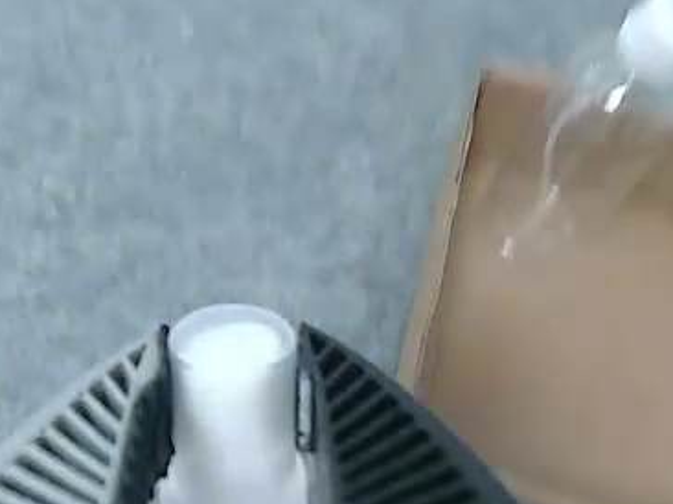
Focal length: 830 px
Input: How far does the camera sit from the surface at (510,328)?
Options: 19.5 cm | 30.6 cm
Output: 30.6 cm
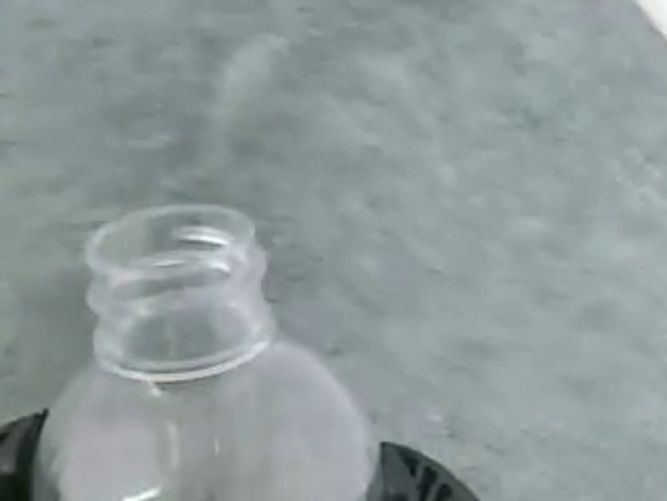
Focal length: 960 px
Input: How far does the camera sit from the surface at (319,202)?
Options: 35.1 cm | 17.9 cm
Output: 35.1 cm
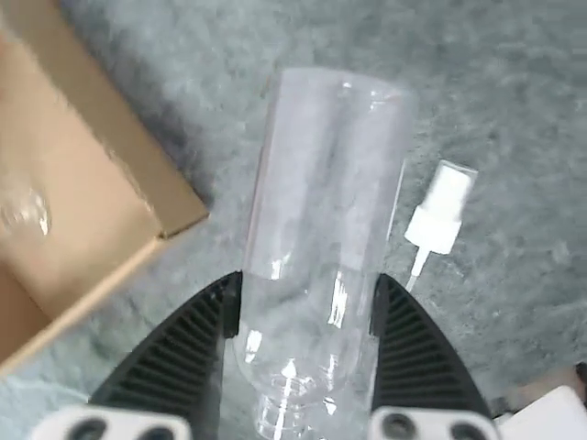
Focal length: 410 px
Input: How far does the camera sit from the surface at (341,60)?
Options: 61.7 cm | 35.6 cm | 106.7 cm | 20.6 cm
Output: 20.6 cm
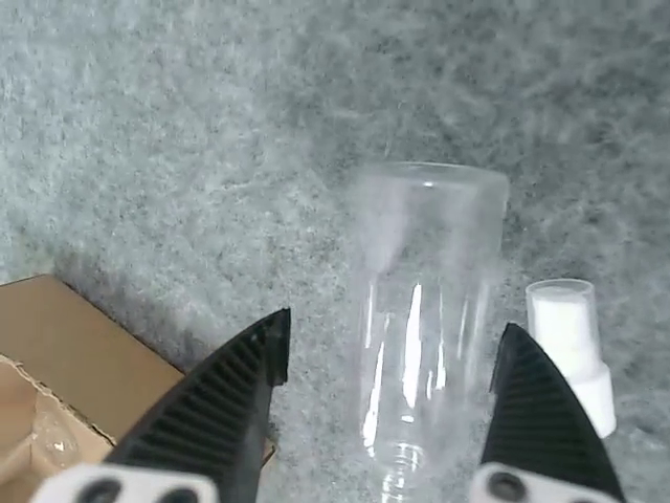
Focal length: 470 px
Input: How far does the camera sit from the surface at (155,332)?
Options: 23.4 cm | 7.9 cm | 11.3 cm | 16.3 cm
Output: 23.4 cm
